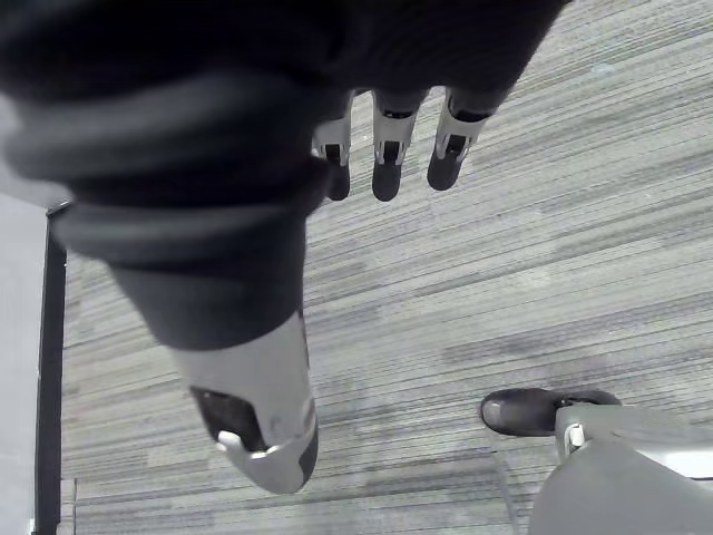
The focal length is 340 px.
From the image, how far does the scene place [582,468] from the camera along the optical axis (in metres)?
0.148

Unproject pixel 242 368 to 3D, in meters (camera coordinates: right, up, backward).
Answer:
(-0.020, -0.017, -0.064)

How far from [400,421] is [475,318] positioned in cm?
22.3

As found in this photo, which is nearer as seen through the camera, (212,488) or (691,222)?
(691,222)

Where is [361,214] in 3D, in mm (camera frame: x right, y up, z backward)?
(32, 136, -701)

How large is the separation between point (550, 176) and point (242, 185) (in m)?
0.685

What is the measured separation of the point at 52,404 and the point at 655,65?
1.455 m

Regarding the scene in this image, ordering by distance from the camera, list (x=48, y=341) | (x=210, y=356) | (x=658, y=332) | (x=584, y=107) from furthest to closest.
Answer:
(x=48, y=341), (x=584, y=107), (x=658, y=332), (x=210, y=356)

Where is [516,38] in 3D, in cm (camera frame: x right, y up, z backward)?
(3.1, 4.4, -6.1)

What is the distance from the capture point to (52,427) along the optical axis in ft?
2.681

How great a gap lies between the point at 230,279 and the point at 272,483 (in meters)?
0.083

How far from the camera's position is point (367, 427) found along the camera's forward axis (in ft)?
1.989

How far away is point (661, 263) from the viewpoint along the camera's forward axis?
0.516 meters

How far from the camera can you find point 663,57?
57.4 centimetres

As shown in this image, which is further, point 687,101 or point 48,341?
point 48,341

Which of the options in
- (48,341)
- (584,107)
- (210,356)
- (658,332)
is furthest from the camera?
(48,341)

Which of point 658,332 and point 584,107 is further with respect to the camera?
point 584,107

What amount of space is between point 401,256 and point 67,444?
0.899 metres

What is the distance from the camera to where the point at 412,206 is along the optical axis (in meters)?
0.668

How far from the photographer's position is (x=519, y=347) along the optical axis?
1.832ft

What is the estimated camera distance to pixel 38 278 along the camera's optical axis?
876 millimetres

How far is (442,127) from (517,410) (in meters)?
0.520

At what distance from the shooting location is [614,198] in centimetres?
55.4
